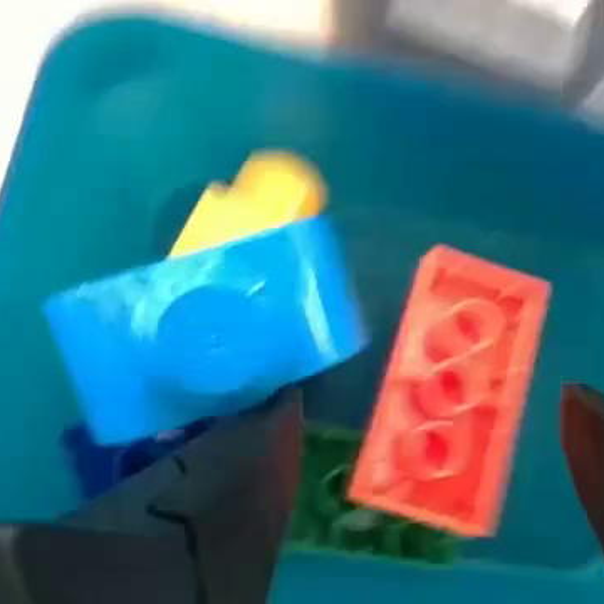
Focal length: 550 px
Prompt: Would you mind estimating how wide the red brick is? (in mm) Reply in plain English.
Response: Approximately 35 millimetres.

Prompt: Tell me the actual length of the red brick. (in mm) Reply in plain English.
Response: Roughly 65 millimetres.

